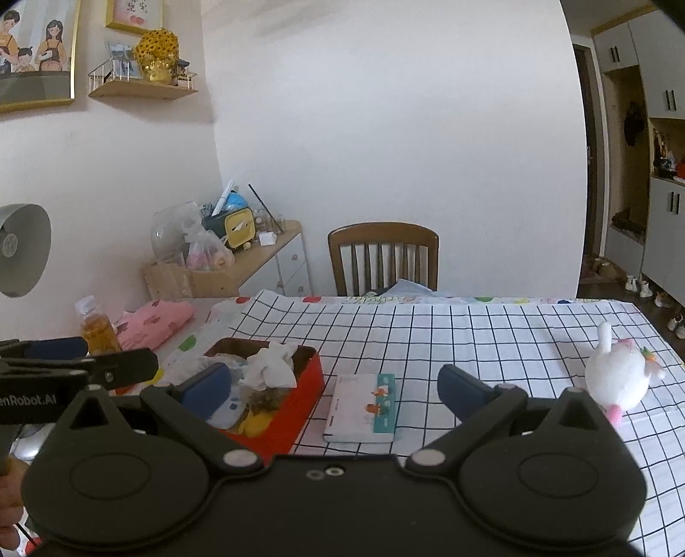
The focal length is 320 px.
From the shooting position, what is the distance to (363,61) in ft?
3.34

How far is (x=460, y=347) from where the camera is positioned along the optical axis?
0.51 metres

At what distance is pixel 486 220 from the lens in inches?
46.72

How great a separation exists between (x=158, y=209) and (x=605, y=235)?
133.01 inches

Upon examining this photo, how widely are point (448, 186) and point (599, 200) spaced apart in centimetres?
225.3

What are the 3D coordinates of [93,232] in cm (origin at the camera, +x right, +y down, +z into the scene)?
(-68.4, -16.9, 70.2)

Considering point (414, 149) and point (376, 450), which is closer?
point (376, 450)

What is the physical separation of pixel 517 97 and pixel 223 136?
126.8 centimetres

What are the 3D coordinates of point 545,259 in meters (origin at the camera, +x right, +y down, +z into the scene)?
(0.925, -0.144, 1.184)

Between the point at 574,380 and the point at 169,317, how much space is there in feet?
2.73

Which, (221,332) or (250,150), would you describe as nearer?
(221,332)

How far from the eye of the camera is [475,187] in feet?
3.75

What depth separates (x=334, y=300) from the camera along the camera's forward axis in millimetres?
731

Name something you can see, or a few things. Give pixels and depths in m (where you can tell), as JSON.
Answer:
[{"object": "tea bottle", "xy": [96, 328], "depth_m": 0.440}, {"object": "white plush bunny", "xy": [617, 377]}, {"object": "red box", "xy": [300, 407], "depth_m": 0.392}, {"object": "small book", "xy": [364, 407], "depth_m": 0.390}]

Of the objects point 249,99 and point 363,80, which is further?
point 249,99

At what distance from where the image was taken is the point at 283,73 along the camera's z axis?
3.599 feet

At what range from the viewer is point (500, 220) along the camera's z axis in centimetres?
116.9

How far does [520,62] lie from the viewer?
2.828 feet
